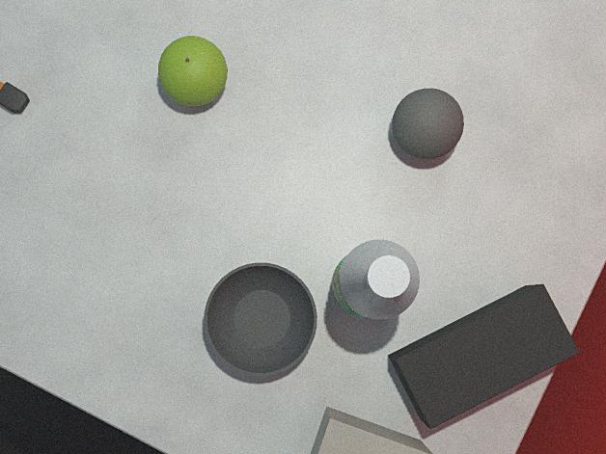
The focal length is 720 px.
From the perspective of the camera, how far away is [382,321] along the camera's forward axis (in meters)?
0.695

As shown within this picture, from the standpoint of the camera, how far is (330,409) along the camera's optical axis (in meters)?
0.674

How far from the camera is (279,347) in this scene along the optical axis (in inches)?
26.91

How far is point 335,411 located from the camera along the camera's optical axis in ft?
2.205

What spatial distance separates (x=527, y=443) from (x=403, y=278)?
58.2 cm

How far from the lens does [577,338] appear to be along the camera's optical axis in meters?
0.994

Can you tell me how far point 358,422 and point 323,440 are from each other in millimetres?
50

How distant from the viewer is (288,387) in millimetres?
687

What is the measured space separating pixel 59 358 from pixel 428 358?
0.348m

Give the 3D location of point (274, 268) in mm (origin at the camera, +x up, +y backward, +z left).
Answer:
(-38, -667, 26)

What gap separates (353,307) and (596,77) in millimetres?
364

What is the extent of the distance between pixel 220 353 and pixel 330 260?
0.453 ft

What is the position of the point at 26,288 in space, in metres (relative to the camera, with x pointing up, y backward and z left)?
(-0.060, -0.694, 0.267)

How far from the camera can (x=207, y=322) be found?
0.661m

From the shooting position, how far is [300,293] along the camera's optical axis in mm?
676

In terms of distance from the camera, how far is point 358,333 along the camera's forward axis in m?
0.693

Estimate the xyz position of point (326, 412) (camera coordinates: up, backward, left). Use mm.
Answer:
(-171, -664, -22)
